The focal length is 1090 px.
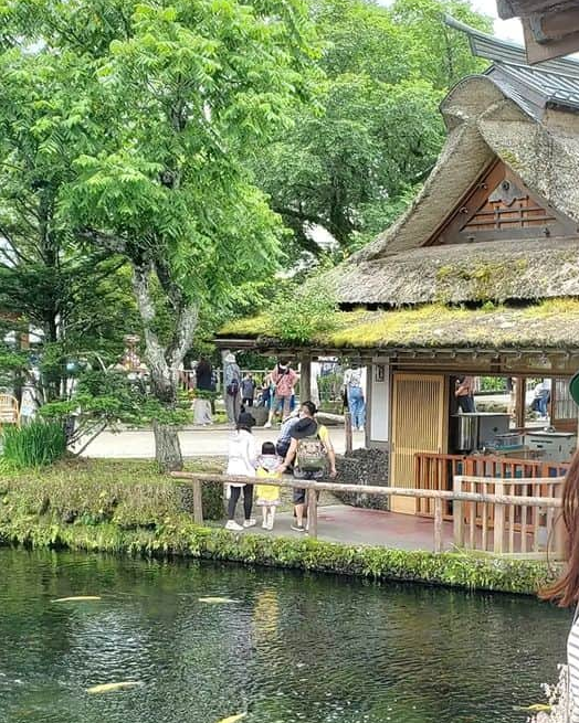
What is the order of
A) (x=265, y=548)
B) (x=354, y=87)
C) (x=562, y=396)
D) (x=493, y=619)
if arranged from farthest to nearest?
(x=354, y=87)
(x=562, y=396)
(x=265, y=548)
(x=493, y=619)

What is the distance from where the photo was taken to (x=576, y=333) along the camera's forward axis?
34.3ft

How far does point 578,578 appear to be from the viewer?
1.48 meters

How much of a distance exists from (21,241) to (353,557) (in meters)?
6.05

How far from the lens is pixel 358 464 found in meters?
13.5

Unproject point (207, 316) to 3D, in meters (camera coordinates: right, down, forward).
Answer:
(-1.05, -0.56, 13.96)

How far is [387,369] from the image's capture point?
13.1 m

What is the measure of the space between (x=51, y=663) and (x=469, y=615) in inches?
145

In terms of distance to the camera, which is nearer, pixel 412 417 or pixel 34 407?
pixel 412 417

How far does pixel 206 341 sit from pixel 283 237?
449 cm

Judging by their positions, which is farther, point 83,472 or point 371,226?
point 371,226

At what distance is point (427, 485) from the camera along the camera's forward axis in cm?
1264

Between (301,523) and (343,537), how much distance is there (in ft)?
2.26

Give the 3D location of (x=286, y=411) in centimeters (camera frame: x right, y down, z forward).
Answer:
(-6, 101, 2203)

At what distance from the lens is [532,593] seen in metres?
9.98

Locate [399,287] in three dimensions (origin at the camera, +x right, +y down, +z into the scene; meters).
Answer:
(1.28, -0.85, 12.97)

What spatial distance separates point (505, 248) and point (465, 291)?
909 mm

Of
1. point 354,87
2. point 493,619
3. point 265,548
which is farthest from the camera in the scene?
point 354,87

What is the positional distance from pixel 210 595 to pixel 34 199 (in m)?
5.60

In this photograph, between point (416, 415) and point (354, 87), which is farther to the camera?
point (354, 87)

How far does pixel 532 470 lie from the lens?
1190 cm

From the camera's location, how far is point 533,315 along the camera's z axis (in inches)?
443

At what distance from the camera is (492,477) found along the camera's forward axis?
11819 mm
